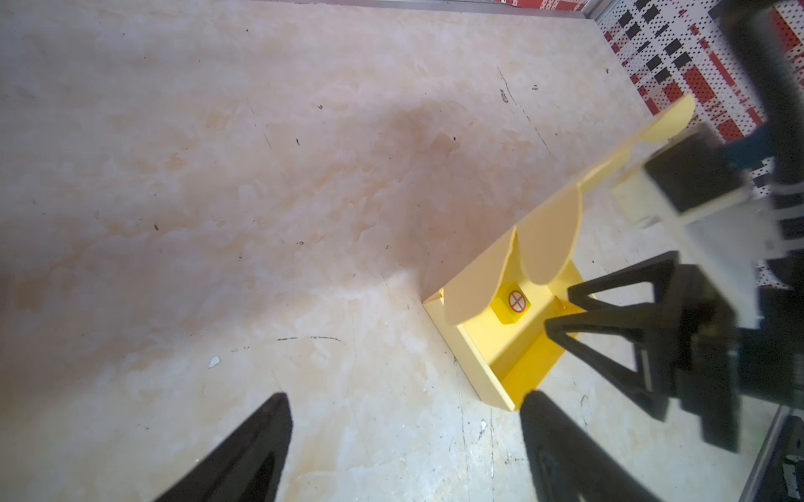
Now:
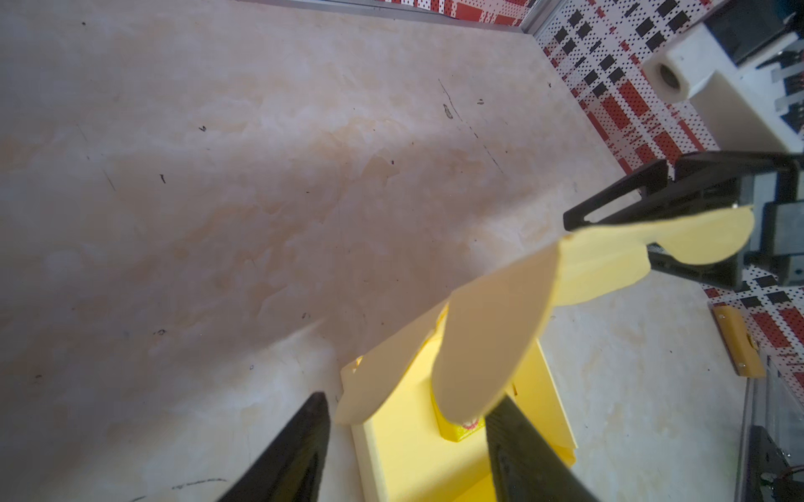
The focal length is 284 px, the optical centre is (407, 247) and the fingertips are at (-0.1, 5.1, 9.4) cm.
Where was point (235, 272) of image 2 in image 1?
[342, 211]
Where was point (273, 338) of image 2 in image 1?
[367, 258]
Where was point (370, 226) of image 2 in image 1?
[435, 188]
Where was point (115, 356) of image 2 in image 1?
[277, 253]
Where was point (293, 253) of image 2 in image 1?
[380, 202]
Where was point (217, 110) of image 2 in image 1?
[329, 93]
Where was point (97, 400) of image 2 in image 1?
[270, 277]
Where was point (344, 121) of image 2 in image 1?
[418, 103]
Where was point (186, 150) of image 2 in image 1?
[311, 123]
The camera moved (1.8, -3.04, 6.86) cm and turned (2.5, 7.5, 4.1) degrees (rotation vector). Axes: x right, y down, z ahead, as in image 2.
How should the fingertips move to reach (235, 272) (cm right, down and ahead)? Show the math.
Match in image 1: (342, 211)
Lens distortion: small
With the camera's turn undone = (342, 211) rotated by (-2.5, -7.5, -4.1) degrees = (300, 229)
Parallax in x = 300 - 235 = 65 px
Pixels from centre = 300 - 407 = -107 px
Depth = (focal length · move right - pixels from centre · move ahead) / parallax = (284 · 1.8 - (-107) · 6.86) / 65 = (511.2 - (-734.02)) / 65 = 1245.22 / 65 = 19.2 cm
Right of the camera ≈ -11.8 cm
Down from the camera ≈ 1.6 cm
From the fingertips = (right, down, depth) - fingertips = (-11.8, 1.6, 19.2) - (-0.1, 5.1, 9.4) = (-11.7, -3.5, 9.8) cm
Would closing now pinch that exact spot? no
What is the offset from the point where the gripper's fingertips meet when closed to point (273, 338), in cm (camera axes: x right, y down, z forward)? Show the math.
Match in image 1: (367, 258)
Lens distortion: small, but non-square pixels can throw off triangulation
Depth by eye ≈ 18.5 cm
Right of the camera ≈ -8.8 cm
Down from the camera ≈ 5.5 cm
From the fingertips = (right, down, depth) - fingertips = (-8.8, 5.5, 18.5) - (-0.1, 5.1, 9.4) = (-8.7, 0.4, 9.1) cm
Would closing now pinch that exact spot? no
